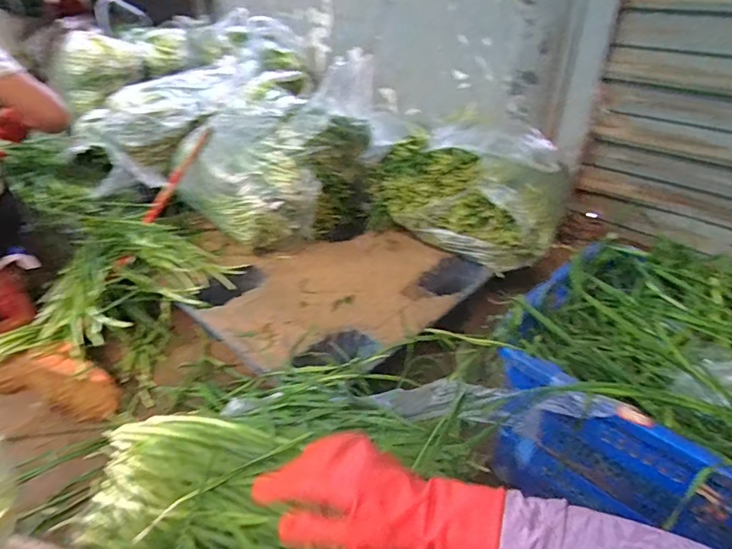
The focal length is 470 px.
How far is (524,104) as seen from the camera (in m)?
1.40

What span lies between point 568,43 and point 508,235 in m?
0.58

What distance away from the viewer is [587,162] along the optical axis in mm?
1664

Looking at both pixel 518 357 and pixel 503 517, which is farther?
pixel 518 357

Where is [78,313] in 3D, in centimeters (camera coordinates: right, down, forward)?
(-65.8, 8.8, 107.5)

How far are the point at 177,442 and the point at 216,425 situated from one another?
0.06 meters

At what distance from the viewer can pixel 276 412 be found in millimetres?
852

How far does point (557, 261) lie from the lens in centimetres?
122.5

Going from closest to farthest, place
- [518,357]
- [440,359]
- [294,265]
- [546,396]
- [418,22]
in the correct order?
1. [546,396]
2. [518,357]
3. [440,359]
4. [294,265]
5. [418,22]

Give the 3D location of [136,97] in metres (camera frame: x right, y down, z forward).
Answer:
(-0.769, -0.593, 1.574)

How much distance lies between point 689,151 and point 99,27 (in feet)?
7.81

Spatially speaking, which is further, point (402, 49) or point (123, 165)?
point (402, 49)

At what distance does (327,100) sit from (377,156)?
0.23 metres

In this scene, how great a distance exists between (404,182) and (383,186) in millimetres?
106

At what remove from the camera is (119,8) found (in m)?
2.06

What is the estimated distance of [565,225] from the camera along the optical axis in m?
1.64

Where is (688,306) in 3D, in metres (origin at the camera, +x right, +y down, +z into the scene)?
(0.534, 0.054, 0.778)

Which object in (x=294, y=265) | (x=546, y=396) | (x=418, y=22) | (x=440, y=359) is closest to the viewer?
(x=546, y=396)

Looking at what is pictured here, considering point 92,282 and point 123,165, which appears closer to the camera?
point 92,282

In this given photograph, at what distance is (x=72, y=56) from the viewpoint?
178.0cm

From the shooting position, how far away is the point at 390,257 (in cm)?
131.4

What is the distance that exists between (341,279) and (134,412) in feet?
1.85

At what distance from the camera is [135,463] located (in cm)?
73.3
